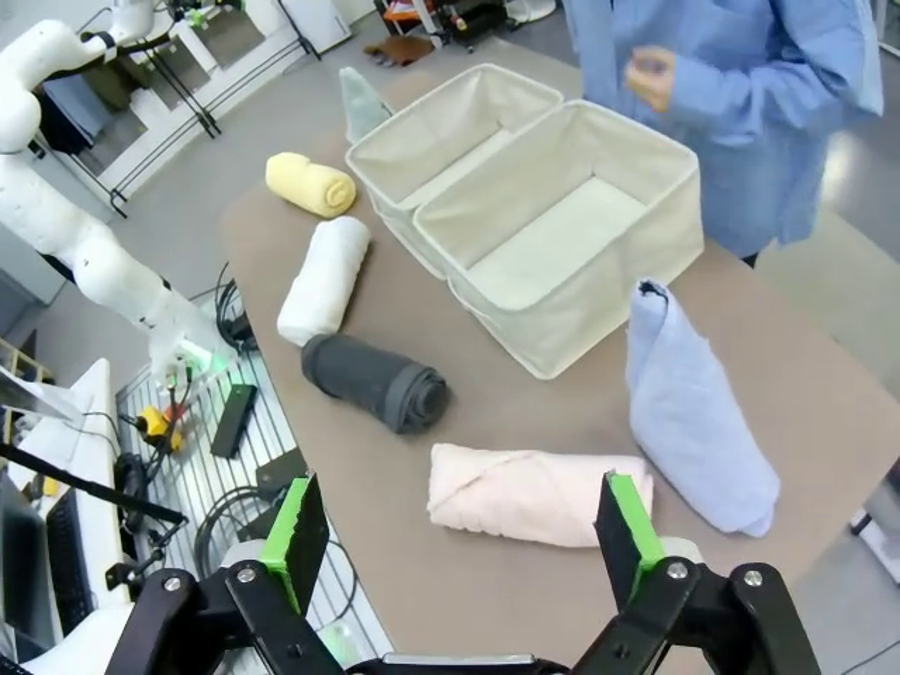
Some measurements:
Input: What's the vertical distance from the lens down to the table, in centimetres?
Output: 52.5 cm.
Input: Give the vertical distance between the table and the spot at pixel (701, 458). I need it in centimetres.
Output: 7.2 cm.
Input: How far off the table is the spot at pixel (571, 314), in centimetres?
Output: 8.9 cm.
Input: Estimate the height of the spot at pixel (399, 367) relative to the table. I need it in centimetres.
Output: 7.3 cm.
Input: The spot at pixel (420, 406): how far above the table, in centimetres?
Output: 5.1 cm.
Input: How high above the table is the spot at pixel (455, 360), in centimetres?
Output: 0.0 cm.
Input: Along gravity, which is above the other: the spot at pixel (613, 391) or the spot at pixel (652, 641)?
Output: The spot at pixel (652, 641).
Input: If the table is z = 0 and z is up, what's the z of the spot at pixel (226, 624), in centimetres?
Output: 44.3 cm.
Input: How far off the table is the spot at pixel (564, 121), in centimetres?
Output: 12.3 cm.
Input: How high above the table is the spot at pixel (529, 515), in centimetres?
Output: 6.6 cm.
